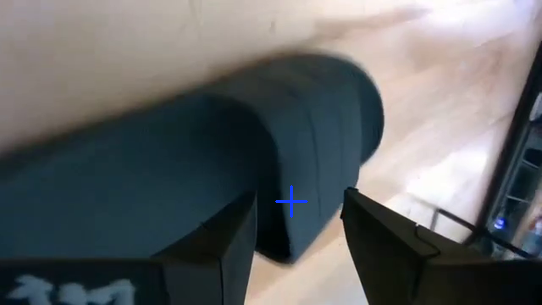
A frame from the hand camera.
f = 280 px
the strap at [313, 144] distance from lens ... 13.3 cm.
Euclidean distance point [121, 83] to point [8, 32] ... 3.7 cm.
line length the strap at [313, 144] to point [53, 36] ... 11.3 cm.
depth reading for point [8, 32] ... 9.3 cm.
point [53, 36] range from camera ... 10.0 cm.
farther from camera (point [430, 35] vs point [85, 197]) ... Point [430, 35].
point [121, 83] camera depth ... 11.9 cm.
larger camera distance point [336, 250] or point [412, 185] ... Point [412, 185].
